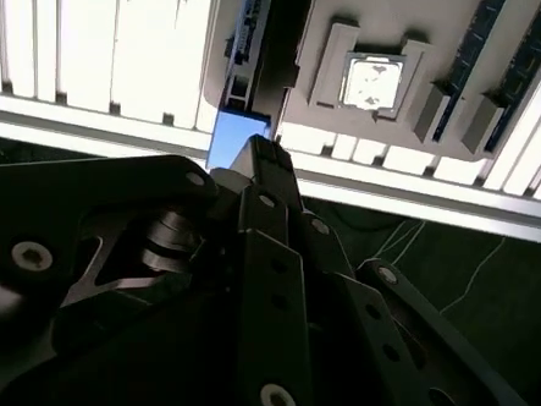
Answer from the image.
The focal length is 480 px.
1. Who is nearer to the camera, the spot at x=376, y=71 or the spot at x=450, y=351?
The spot at x=450, y=351.
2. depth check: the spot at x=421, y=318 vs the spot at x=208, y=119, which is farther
The spot at x=208, y=119.
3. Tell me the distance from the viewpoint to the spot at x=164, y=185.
About 0.104 m.
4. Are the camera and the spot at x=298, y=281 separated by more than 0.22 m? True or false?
False.
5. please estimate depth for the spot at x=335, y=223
About 1.414 m.
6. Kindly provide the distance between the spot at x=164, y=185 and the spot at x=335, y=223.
About 1.328 m.
